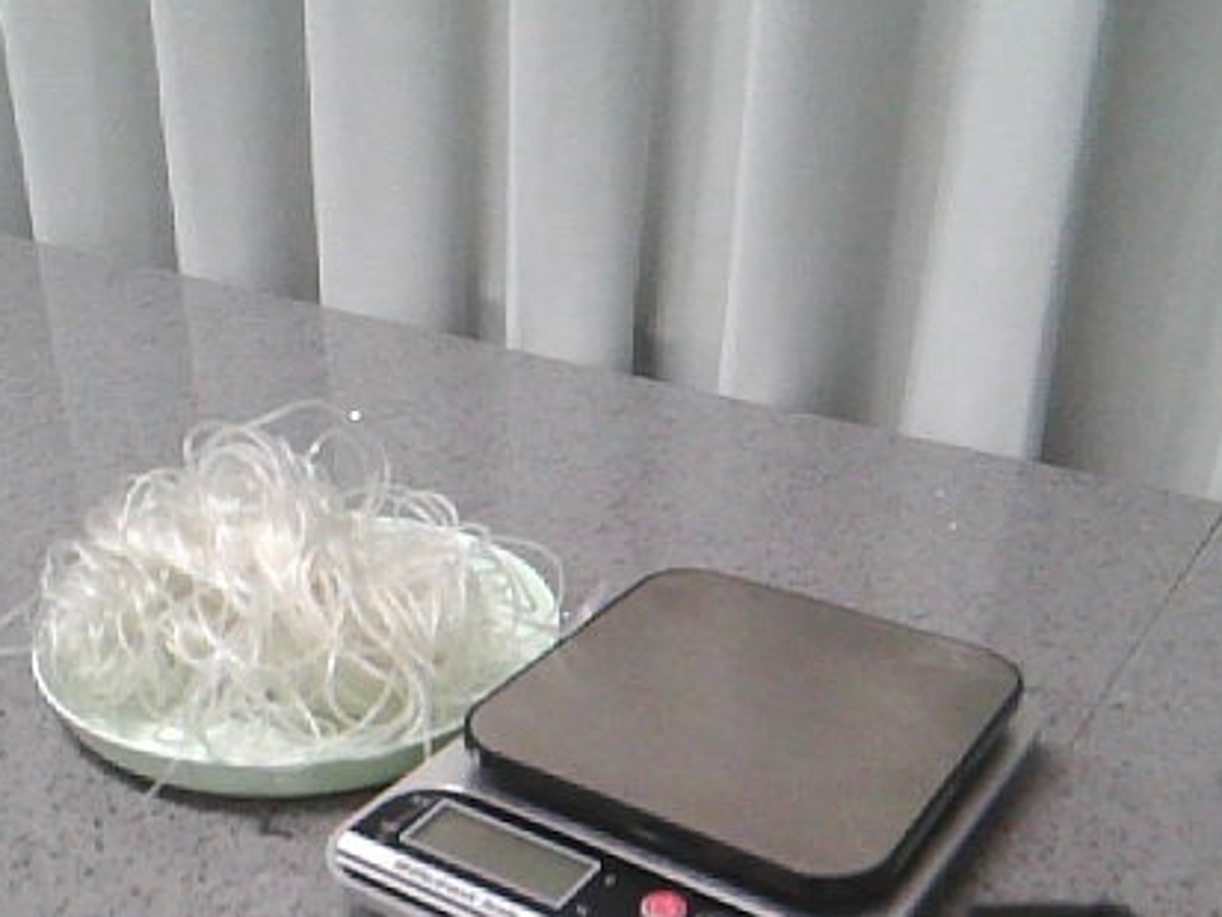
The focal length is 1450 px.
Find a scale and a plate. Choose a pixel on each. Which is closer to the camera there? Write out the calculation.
Scale: pixel (693, 820), depth ≈ 39.7 cm
Plate: pixel (155, 749), depth ≈ 45.7 cm
Compare the depths: 39.7 < 45.7
Answer: scale
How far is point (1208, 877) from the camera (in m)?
0.436
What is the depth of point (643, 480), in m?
0.697
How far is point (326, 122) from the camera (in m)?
0.886
